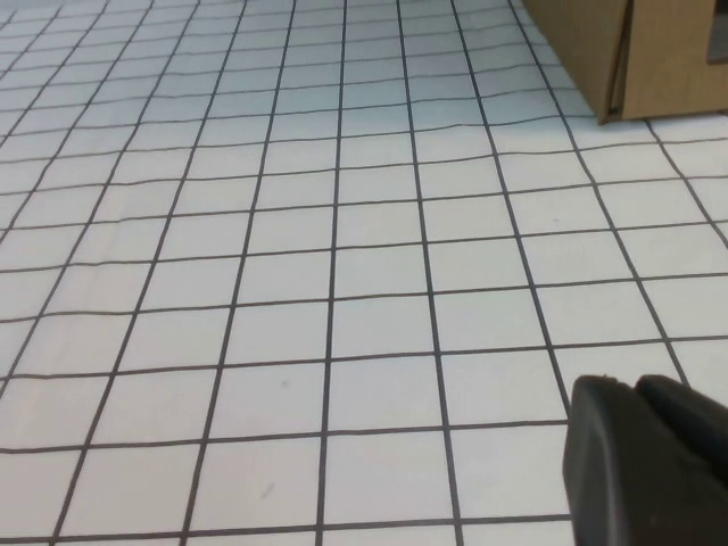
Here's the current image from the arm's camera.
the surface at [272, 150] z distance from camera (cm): 42.8
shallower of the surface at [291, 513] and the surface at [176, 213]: surface at [291, 513]
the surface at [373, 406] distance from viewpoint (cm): 27.3
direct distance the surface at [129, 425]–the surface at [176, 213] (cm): 14.6
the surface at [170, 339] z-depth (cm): 31.1
